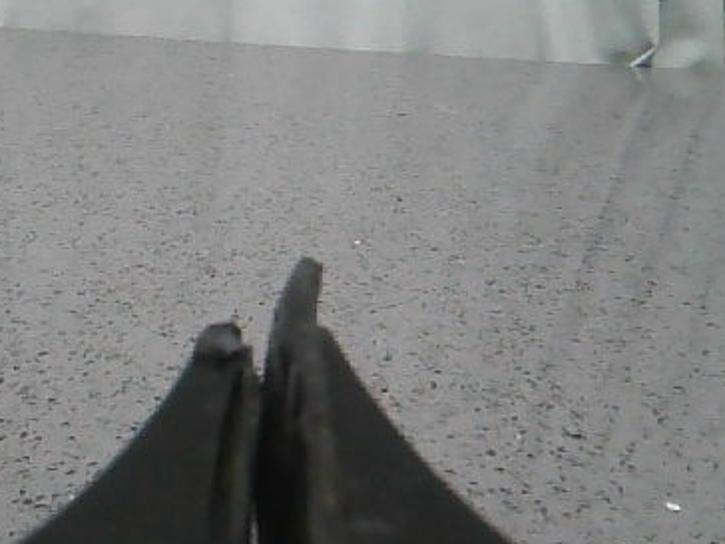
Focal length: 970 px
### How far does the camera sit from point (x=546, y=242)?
Somewhere near 445 millimeters.

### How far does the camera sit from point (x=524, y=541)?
Somewhere near 262 millimeters.

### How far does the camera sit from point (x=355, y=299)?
Somewhere near 374 millimeters.

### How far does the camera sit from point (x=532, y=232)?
Somewhere near 453 millimeters.

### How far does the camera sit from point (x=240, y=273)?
Somewhere near 386 millimeters.

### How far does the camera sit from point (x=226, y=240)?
Somewhere near 414 millimeters.

